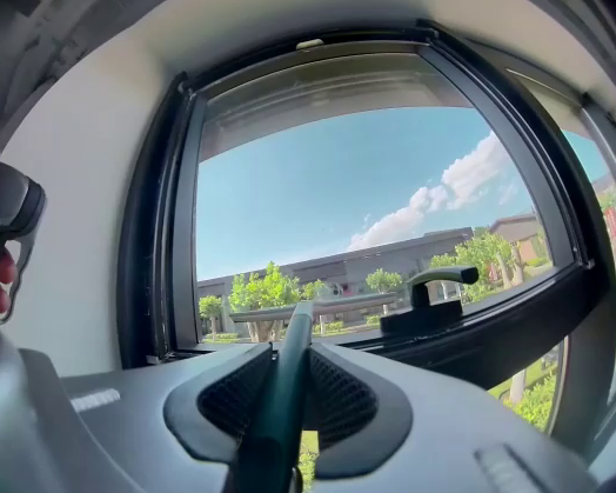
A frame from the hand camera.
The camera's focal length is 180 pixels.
From the viewpoint of this photo, the spot at pixel 165,259 is 25.6 cm away.
By my estimate, the spot at pixel 193,346 is 24.9 cm from the camera.
Measured from the camera, the spot at pixel 259,101 sits behind the spot at pixel 250,411 by 42.7 cm.
Checking the spot at pixel 172,159 against the spot at pixel 185,108, the farther from the camera turns out to be the spot at pixel 185,108.
The segment joining the spot at pixel 165,259 and the spot at pixel 259,101 has a length of 56.7 cm.
In this image, the depth of the spot at pixel 361,137 is roughly 44.6 cm.
The spot at pixel 361,137 lies at a distance from the spot at pixel 193,346 of about 62.3 cm.
